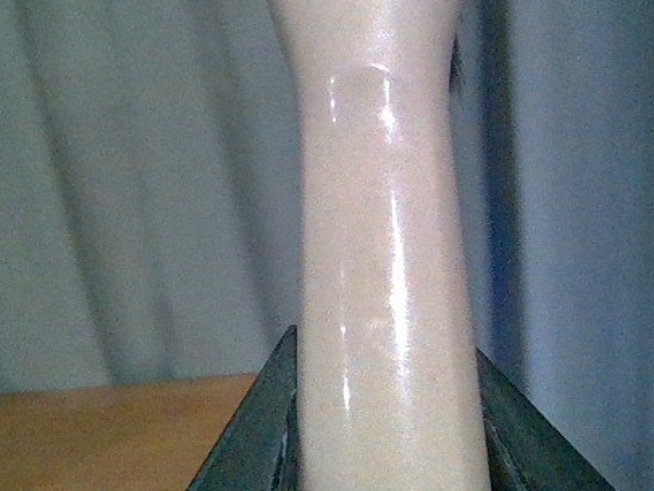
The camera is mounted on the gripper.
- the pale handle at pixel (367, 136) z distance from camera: 9 cm.
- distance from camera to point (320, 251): 8 cm.
